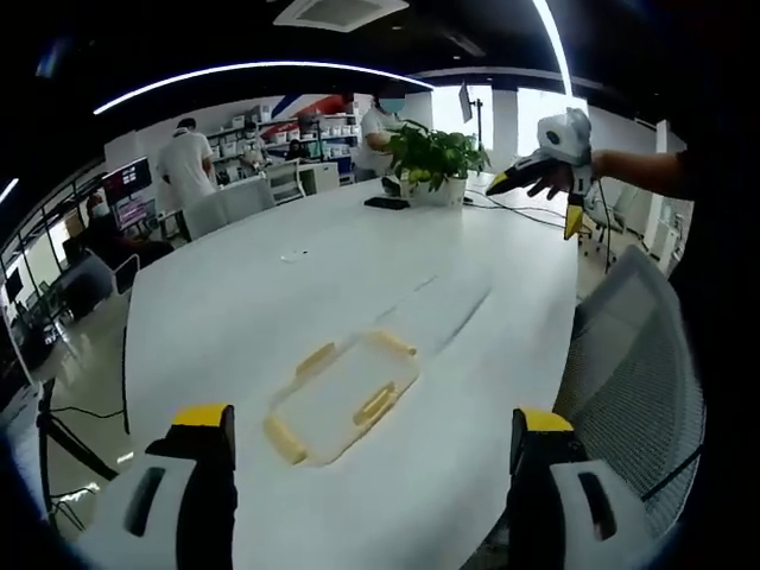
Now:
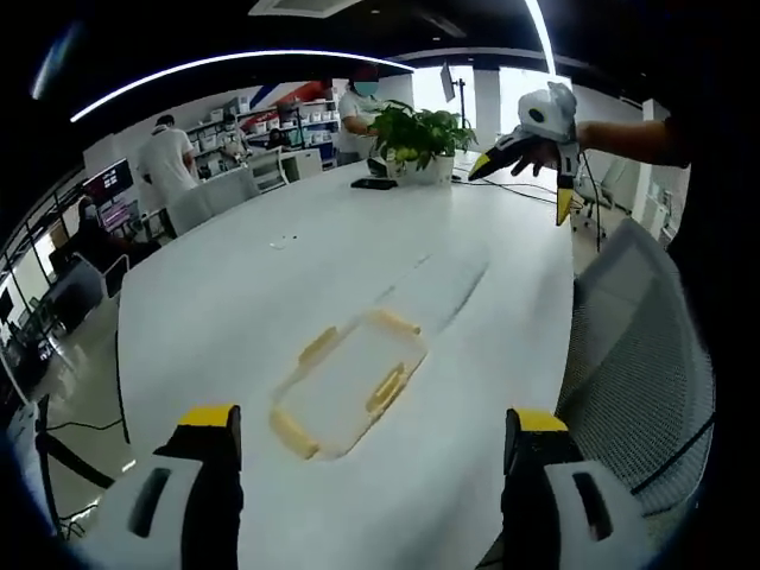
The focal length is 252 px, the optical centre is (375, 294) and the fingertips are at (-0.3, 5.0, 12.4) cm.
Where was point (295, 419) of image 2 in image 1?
[288, 426]
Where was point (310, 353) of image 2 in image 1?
[308, 365]
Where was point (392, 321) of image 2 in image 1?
[389, 342]
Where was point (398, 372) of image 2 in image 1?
[388, 390]
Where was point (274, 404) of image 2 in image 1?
[270, 410]
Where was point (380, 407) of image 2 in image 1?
[368, 422]
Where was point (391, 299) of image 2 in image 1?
[391, 319]
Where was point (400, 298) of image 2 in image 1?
[400, 319]
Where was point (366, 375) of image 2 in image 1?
[358, 391]
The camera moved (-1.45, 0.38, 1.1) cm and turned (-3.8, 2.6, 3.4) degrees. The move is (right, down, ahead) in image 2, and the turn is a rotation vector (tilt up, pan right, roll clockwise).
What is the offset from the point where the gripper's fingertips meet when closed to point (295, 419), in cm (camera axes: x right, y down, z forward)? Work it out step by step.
In image 1: (288, 426)
Lens distortion: too large to triangulate
Depth by eye: about 23.3 cm
Right of the camera: about -8.5 cm
Down from the camera: about 13.3 cm
From the fingertips = (right, down, depth) - fingertips = (-8.5, 13.3, 23.3) - (-0.3, 5.0, 12.4) = (-8.2, 8.3, 10.9) cm
Between the fingers? no
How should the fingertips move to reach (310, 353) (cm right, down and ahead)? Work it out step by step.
In image 1: (308, 365)
Lens distortion: small
Corrected for the turn = (308, 365) rotated by (3.8, -2.6, -3.4) degrees = (301, 352)
Shift in x = 301 - 310 = -9 px, too small to triangulate
Depth by eye: about 27.8 cm
Right of the camera: about -7.5 cm
Down from the camera: about 6.8 cm
From the fingertips = (right, down, depth) - fingertips = (-7.5, 6.8, 27.8) - (-0.3, 5.0, 12.4) = (-7.2, 1.8, 15.4) cm
Between the fingers? no
